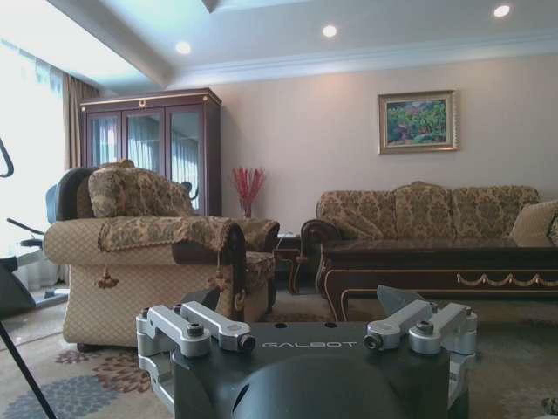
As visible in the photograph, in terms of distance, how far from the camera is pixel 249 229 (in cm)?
239.2

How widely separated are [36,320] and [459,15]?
4278mm

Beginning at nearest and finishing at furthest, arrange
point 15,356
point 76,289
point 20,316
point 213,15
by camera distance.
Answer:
point 15,356 → point 76,289 → point 20,316 → point 213,15

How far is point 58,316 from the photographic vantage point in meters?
2.399

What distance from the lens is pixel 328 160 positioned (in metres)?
3.795

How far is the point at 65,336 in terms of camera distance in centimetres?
168.6

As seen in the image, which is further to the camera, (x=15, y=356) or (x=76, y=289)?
(x=76, y=289)

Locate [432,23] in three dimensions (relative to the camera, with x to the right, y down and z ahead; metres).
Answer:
(1.451, -1.829, 3.259)

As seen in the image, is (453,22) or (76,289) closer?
(76,289)

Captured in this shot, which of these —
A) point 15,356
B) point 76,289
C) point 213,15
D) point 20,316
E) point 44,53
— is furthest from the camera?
point 44,53

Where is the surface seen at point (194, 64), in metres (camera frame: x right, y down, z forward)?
(-0.999, -1.752, 3.993)

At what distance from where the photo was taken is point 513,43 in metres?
3.488

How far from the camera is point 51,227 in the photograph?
156.1 centimetres

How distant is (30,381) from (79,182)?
1021 millimetres

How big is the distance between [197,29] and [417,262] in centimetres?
299.7

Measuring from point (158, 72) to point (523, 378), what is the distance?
4.254 metres

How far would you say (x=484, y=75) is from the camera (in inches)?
139.33

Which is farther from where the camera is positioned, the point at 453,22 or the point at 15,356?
the point at 453,22

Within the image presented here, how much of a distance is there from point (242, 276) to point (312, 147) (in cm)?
243.8

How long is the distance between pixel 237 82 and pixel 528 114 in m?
3.110

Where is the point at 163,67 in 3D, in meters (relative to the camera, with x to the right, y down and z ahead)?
(-1.376, -1.726, 4.022)

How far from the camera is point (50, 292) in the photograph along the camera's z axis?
3043 mm

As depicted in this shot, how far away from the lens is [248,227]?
2408 mm
